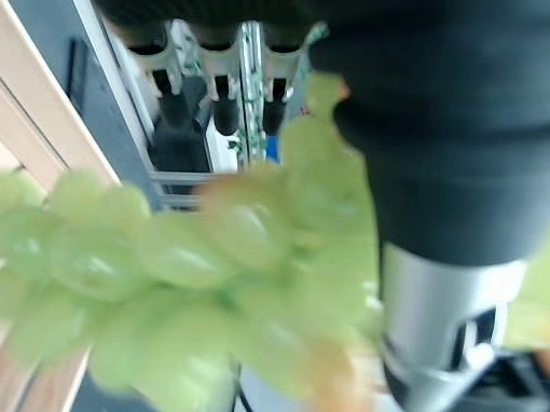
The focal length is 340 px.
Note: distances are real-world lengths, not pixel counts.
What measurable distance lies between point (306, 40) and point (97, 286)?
104 millimetres

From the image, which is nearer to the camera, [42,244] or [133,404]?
[42,244]

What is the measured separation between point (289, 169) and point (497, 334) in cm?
6.8

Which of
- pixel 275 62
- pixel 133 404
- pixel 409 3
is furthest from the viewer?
pixel 133 404

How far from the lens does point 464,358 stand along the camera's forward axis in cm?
7.6

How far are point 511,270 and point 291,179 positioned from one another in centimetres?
5.9

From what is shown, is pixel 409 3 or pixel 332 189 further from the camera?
pixel 332 189

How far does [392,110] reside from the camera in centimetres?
5.7

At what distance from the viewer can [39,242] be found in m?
0.114

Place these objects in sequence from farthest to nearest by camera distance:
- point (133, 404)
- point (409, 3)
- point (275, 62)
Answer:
point (133, 404)
point (275, 62)
point (409, 3)

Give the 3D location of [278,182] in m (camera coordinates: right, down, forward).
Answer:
(0.001, -0.007, 0.106)

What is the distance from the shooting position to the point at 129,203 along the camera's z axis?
12.8 centimetres

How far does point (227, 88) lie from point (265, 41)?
4.7cm

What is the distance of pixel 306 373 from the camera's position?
9.7 centimetres

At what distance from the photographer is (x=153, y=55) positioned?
127mm

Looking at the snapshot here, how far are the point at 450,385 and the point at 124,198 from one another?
0.403ft

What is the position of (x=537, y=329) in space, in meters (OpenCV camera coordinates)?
(0.092, 0.044, 0.117)

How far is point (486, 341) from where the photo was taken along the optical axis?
75mm

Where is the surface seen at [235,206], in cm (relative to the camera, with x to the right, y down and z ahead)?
(-1.2, 0.0, 10.1)

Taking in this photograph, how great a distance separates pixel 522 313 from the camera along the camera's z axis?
0.115 meters

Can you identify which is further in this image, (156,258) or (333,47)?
(156,258)

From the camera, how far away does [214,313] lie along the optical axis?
0.102 m

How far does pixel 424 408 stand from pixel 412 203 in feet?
0.210
